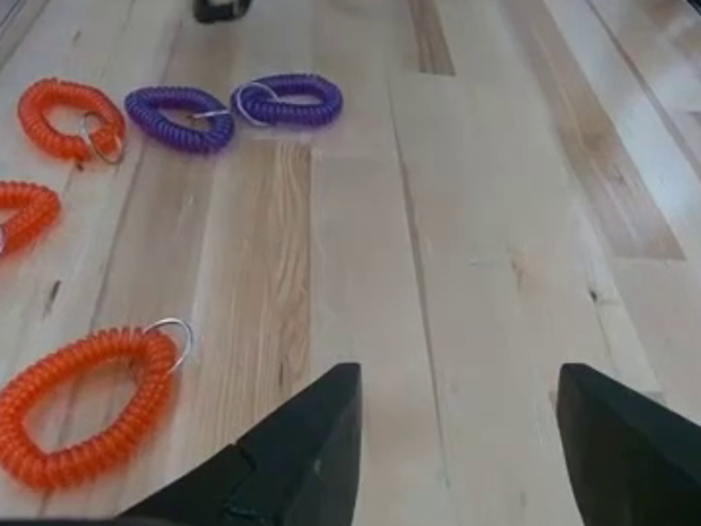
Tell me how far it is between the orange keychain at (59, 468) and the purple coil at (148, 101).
19.9 cm.

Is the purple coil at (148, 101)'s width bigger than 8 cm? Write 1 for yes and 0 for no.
0

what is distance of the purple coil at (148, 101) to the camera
31.9 cm.

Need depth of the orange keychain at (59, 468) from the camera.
18.9 cm.

